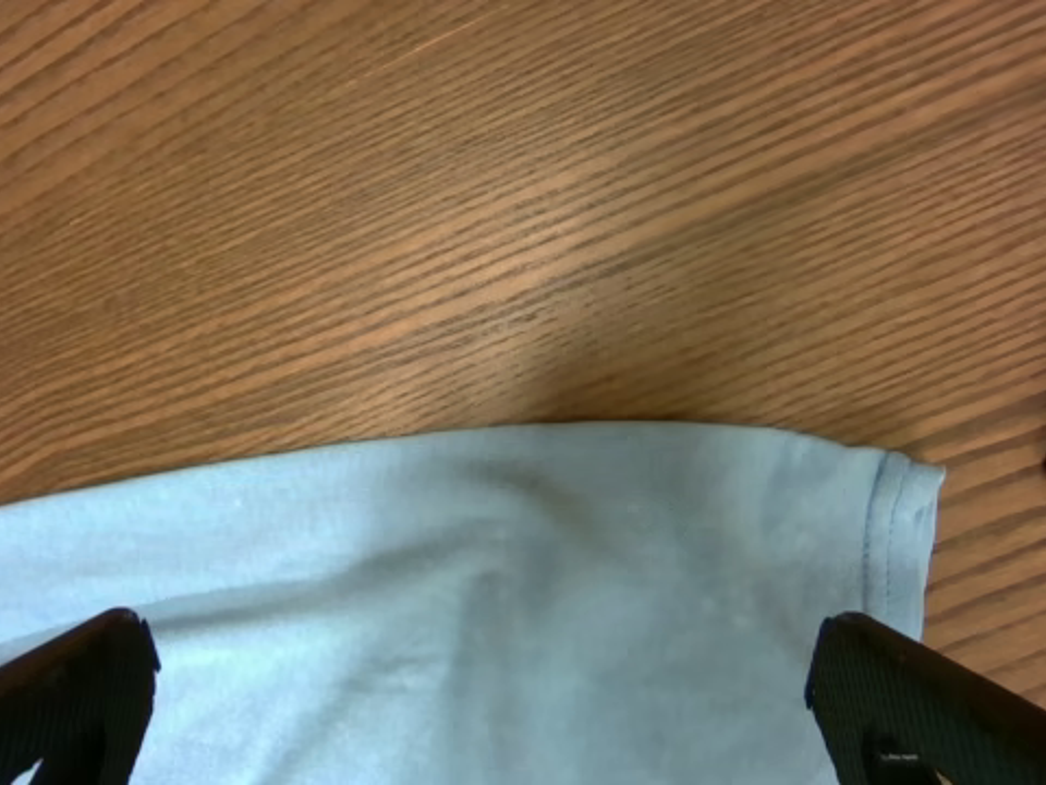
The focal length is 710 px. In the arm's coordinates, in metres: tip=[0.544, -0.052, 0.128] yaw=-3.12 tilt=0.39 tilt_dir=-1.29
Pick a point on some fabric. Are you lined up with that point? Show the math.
Fabric: at (500, 602)
Going straight down, the gripper lands at: (525, 478)
Offset right in the picture ~ -0.008 m
Offset up in the picture ~ -0.040 m
Picture right, in the arm's axes = (cos(yaw), sin(yaw)) = (cos(-3.12), sin(-3.12)) = (-1.000, -0.022)
Picture up, in the arm's axes = (-sin(yaw), cos(yaw)) = (0.022, -1.000)
Move = offset right * picture right + offset up * picture up = -0.008 * (-1.000, -0.022) + (-0.040) * (0.022, -1.000) = (0.007, 0.040) m
Target = tip + move = (0.544, -0.052) + (0.007, 0.040) = (0.551, -0.012) m
Distance to move = sqrt(0.007**2 + 0.040**2) = 0.041 m
Lined up (within 0.02 m)? 0.041 >= 0.02, so no
